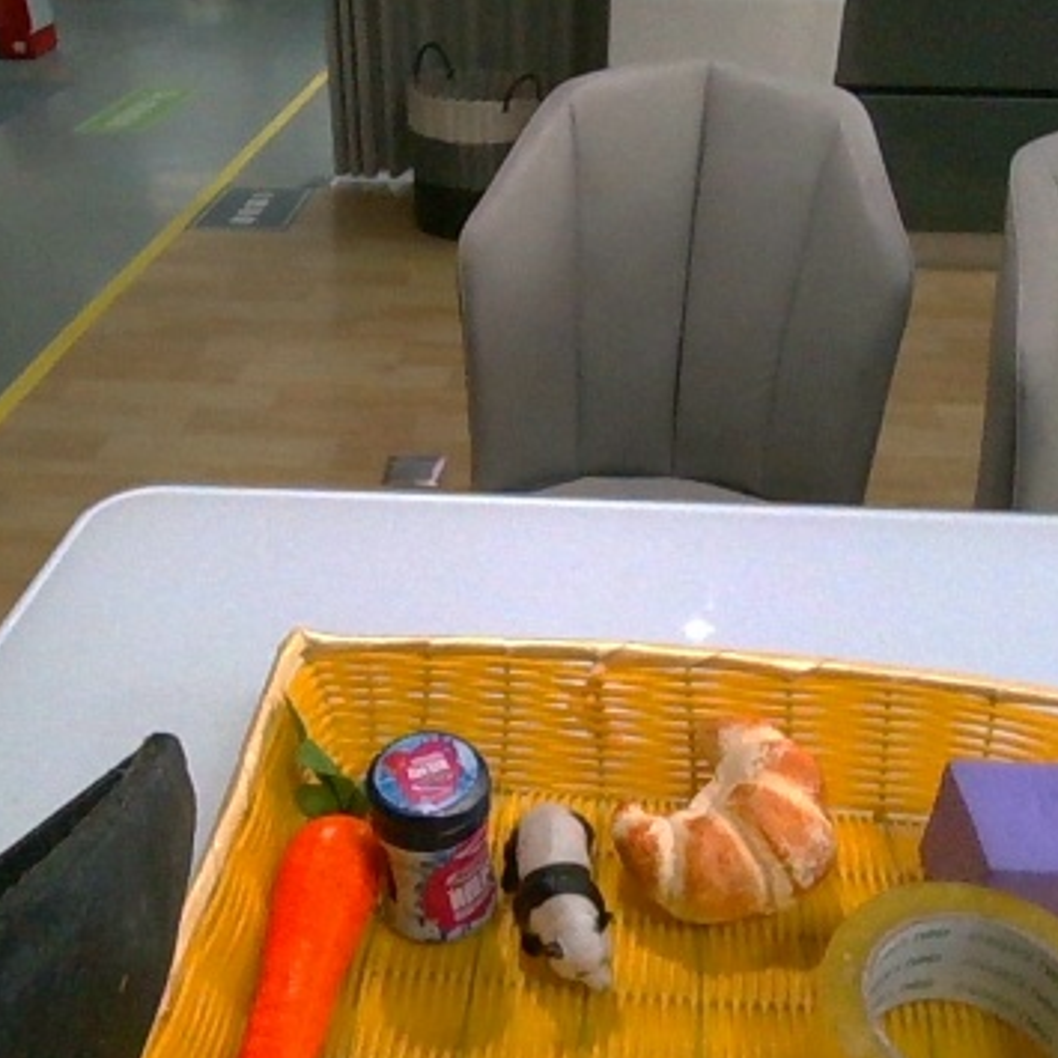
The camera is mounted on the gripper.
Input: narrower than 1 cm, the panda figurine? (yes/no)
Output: No.
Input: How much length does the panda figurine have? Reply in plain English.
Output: Judging from the image, the panda figurine is about 7.2 cm long.
